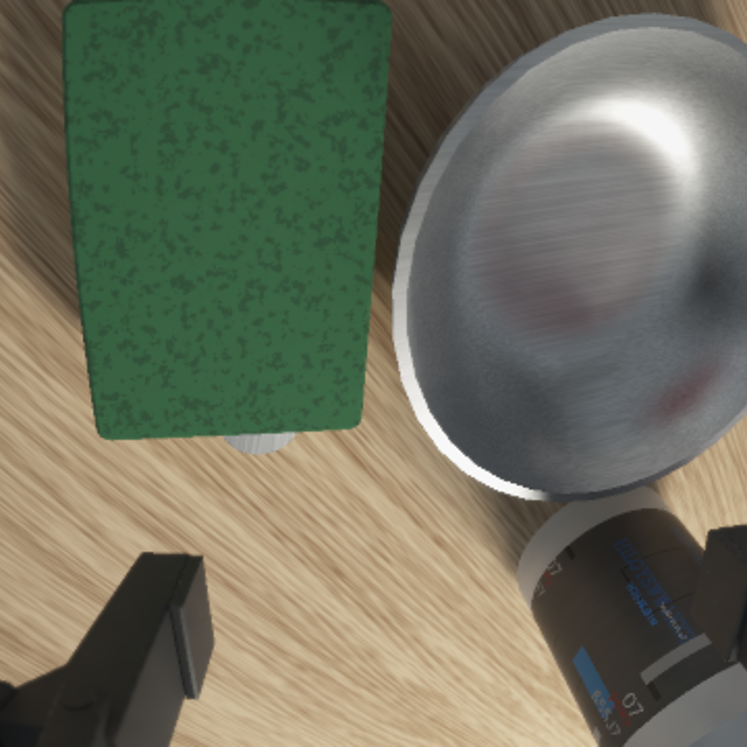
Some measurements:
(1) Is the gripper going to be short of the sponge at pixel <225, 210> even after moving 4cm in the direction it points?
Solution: No.
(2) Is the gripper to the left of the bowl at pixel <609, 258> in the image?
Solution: Yes.
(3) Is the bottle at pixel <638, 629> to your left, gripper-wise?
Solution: No.
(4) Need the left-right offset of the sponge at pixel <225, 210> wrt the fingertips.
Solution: 4.6cm left.
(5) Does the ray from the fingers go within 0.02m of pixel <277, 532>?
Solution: No.
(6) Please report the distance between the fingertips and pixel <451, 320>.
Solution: 7.4cm.
